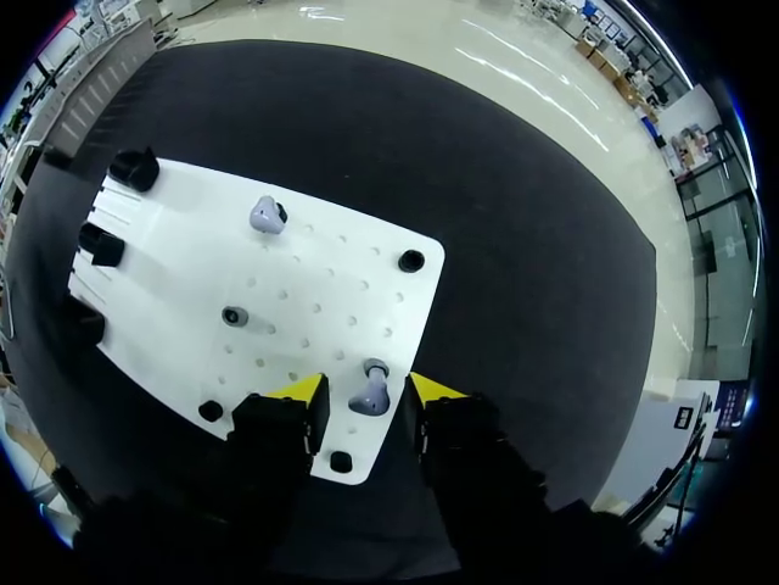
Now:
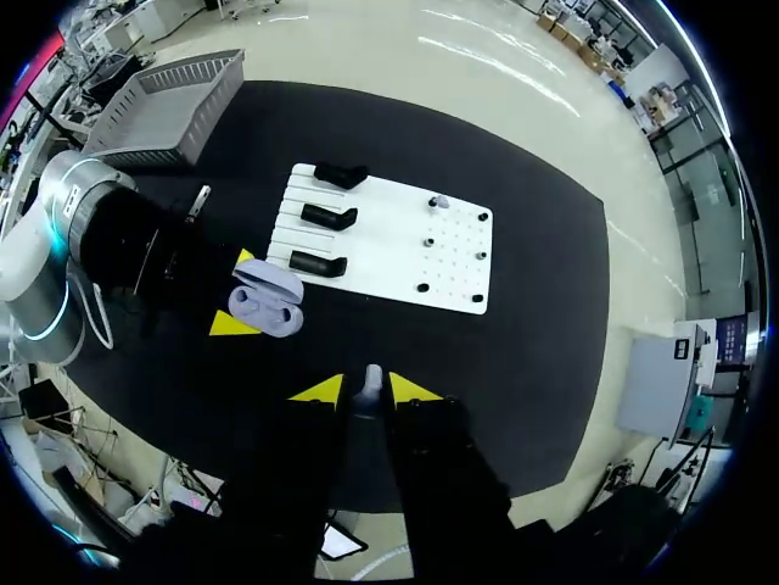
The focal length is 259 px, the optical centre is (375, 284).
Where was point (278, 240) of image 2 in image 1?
[75, 270]
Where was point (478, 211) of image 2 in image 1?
[401, 246]
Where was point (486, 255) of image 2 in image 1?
[389, 370]
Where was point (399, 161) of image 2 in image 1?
[253, 130]
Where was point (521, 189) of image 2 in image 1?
[534, 205]
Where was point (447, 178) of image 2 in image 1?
[345, 160]
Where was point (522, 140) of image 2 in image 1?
[545, 123]
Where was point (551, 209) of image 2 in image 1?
[588, 254]
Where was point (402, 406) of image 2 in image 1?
on the gripper
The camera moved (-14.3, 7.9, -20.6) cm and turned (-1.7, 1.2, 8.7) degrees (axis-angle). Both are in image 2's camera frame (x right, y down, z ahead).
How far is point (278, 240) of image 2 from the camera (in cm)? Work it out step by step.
Same point in image 1: (75, 270)
Lens distortion: too large to triangulate
Estimated depth ≈ 30.1 cm
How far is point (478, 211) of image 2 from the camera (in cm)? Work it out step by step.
Same point in image 1: (401, 246)
Lens distortion: too large to triangulate
Estimated depth ≈ 35.0 cm
